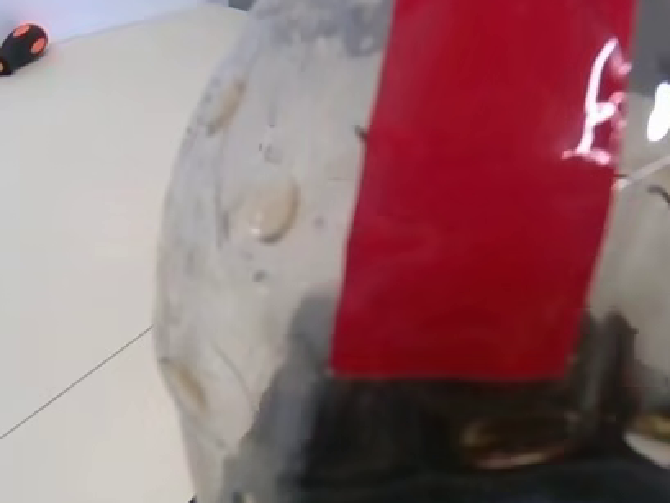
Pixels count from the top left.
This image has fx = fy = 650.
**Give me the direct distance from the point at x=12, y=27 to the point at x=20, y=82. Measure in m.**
0.113 meters.

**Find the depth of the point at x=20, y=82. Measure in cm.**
60.4 centimeters.

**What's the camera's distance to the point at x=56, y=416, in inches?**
10.2 inches.

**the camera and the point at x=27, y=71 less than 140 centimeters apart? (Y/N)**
Y.

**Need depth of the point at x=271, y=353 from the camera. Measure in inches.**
6.4 inches.

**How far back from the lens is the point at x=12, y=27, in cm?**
68.1 centimeters.

